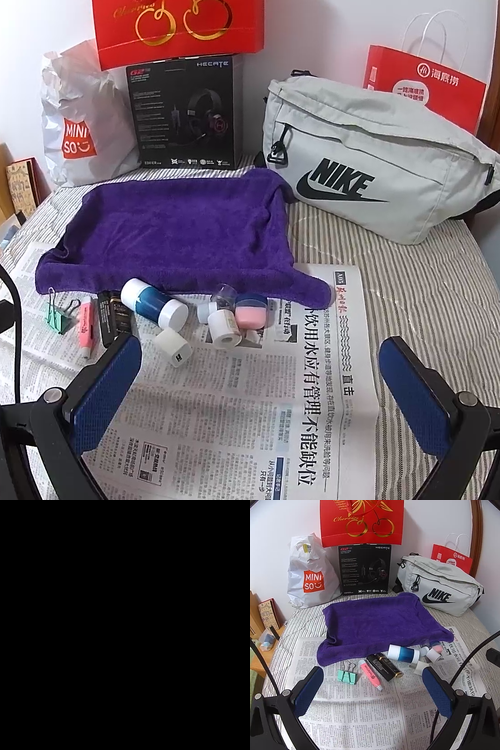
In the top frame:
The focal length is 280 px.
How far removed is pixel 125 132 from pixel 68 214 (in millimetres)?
202

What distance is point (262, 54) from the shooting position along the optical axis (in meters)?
0.454

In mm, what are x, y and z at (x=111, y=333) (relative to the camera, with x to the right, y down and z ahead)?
(-154, 92, 273)

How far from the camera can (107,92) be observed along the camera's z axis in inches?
16.76

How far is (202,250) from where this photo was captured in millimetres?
377

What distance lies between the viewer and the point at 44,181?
2.450 feet

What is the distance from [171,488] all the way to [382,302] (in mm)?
309

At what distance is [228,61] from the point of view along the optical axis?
395 millimetres

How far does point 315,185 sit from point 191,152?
26.9 cm

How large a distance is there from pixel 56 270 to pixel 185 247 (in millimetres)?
189

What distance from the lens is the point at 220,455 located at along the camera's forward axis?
0.196 metres

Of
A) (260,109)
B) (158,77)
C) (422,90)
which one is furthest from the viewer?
(260,109)

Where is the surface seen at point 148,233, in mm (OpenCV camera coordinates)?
(-155, -27, 406)

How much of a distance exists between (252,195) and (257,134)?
0.669 ft

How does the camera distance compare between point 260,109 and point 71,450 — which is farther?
point 260,109

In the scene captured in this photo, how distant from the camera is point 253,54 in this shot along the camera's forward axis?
0.455 metres

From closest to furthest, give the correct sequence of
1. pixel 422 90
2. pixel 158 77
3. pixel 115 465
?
pixel 115 465 < pixel 422 90 < pixel 158 77

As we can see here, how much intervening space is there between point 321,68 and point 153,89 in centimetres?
32.6

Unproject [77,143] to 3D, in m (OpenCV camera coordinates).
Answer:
(-0.337, -0.207, 0.439)

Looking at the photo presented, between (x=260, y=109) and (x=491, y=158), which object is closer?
(x=491, y=158)

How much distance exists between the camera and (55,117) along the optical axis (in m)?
0.426

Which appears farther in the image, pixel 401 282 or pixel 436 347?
pixel 401 282

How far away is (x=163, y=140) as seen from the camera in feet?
1.700
